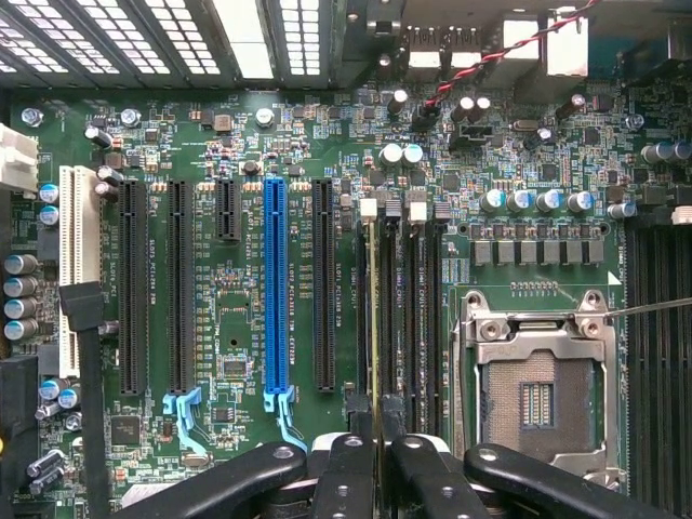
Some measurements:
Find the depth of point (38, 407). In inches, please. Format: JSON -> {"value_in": 7.1}
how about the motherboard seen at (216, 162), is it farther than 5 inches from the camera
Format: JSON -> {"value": true}
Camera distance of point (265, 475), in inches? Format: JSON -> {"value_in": 3.6}
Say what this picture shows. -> A black gripper reaches over a green computer motherboard inside a case, seen from above.
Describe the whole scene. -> A green circuit board fills most of the view, with long expansion slots on the left, memory slots near the middle and at the right edge, and a metal-framed socket at the lower right. Slotted metal covers and connectors run along the top, where a twisted red and white wire also passes. Black gripper arms come in from the bottom, with their tips near the memory slots in the middle.
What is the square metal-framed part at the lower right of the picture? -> An empty CPU socket
